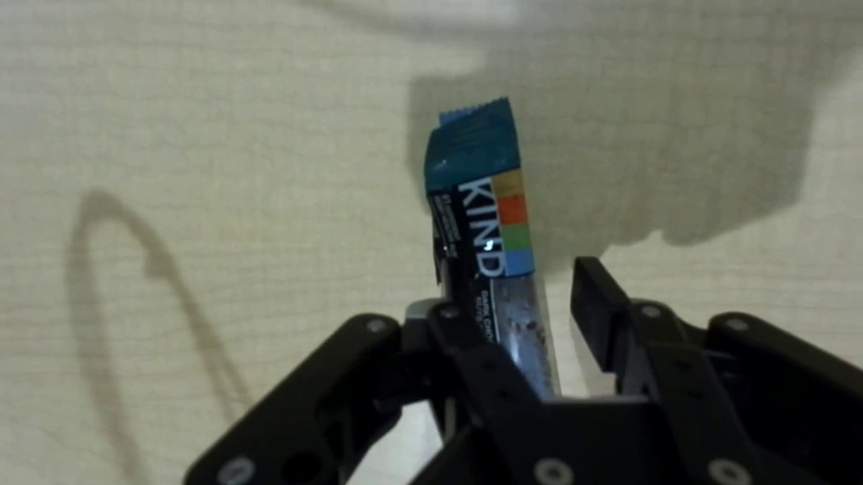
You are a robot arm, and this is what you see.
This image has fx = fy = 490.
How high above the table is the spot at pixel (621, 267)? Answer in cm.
0.0
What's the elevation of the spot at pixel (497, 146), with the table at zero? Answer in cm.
2.0
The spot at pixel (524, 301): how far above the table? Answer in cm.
1.9
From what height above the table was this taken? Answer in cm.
19.6
